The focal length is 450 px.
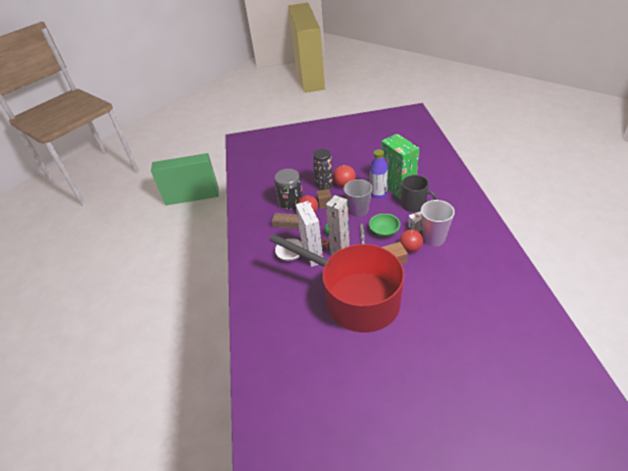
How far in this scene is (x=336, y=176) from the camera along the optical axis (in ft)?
4.952

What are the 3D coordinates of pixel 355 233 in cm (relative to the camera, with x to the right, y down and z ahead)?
(12.8, -0.8, 138.3)

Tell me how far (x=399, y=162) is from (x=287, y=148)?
20.82 inches

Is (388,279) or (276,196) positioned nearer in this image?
(388,279)

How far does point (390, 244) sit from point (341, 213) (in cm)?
22.3

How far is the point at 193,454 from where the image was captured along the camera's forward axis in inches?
62.16

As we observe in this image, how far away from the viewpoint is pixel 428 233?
1.281 m

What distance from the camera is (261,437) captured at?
0.967m

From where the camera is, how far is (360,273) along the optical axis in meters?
1.260

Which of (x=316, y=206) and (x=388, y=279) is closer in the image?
(x=388, y=279)

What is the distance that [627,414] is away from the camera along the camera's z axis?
3.058ft

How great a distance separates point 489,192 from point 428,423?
1.736m

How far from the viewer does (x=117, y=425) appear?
168.0cm

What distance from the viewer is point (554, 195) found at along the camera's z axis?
2355mm

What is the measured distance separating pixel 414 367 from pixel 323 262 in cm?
33.4

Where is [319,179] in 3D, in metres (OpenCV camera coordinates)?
(0.018, -0.189, 1.510)

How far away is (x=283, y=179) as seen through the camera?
142.5cm

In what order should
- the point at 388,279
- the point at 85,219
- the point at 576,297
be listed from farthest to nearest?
the point at 85,219
the point at 576,297
the point at 388,279

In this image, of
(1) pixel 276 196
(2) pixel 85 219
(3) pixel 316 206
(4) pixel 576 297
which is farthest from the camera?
(2) pixel 85 219

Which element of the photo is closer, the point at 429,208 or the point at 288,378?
the point at 288,378

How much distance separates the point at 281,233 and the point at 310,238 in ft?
0.690

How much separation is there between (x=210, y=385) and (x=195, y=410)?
0.353 ft

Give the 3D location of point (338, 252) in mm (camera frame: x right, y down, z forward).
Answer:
(63, 45, 1177)
